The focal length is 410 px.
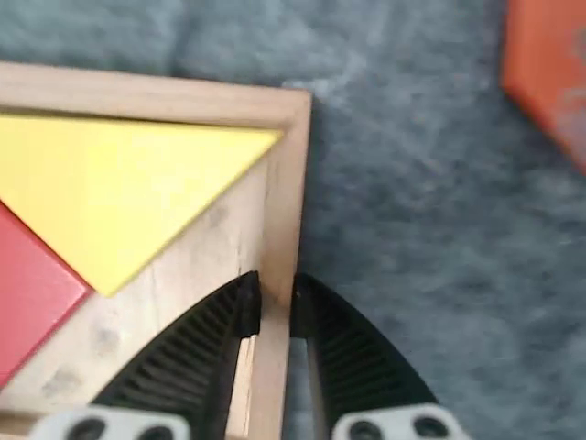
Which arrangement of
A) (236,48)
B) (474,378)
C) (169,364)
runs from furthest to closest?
1. (474,378)
2. (236,48)
3. (169,364)

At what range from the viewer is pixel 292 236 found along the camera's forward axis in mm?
117

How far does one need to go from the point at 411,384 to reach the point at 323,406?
1.9 cm

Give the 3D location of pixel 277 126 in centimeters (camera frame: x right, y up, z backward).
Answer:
(-0.6, 2.5, -10.8)

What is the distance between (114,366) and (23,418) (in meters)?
0.037

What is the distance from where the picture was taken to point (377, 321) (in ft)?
0.422

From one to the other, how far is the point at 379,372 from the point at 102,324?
0.289 feet

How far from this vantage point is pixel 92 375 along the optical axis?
0.435ft

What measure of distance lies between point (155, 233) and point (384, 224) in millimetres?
65

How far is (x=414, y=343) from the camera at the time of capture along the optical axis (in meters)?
0.130

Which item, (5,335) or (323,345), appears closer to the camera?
(323,345)

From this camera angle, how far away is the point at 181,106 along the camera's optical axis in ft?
0.349

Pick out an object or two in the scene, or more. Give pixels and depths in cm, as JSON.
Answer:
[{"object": "tray", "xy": [283, 183], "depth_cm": 11.2}, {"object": "yellow triangle", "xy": [119, 180], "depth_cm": 11.0}]

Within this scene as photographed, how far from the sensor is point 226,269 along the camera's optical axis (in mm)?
125

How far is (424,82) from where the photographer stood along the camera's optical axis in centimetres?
11.1

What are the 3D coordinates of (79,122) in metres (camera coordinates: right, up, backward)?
(-0.057, 0.025, -0.106)

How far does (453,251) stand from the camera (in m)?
0.122

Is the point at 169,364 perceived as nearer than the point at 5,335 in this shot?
Yes
